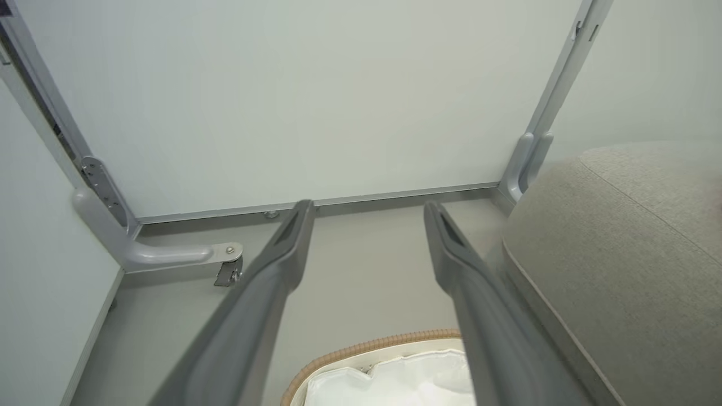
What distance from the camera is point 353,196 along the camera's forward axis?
0.70 meters

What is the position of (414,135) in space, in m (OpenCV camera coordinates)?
(0.120, -0.135, 0.628)

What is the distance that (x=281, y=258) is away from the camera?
7.6 cm

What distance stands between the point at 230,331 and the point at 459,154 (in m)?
0.71

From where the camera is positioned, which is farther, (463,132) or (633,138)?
(633,138)

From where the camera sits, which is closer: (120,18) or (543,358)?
(543,358)

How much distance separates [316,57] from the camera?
1.560 feet

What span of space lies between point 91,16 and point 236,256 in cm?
43.9

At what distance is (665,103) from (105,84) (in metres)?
1.36

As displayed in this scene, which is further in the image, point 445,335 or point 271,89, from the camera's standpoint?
point 271,89

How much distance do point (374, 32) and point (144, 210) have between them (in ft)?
1.94

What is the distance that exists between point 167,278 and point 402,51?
65.8cm

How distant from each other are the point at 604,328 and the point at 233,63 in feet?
2.26

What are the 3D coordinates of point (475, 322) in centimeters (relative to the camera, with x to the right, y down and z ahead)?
(2.7, 3.1, 6.6)

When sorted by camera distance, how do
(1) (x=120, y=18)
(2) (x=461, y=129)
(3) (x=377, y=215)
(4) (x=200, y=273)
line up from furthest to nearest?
(3) (x=377, y=215), (2) (x=461, y=129), (4) (x=200, y=273), (1) (x=120, y=18)

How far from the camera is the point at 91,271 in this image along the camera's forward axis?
1.336ft

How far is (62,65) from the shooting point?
38.4 cm

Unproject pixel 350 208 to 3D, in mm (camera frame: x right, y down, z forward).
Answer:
(-33, 42, 776)

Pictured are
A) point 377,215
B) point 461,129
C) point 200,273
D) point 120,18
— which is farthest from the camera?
point 377,215

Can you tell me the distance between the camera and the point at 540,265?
47.0cm

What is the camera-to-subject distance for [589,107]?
70.4 centimetres

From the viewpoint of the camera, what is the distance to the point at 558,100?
0.67 metres

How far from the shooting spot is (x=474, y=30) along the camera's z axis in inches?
20.23
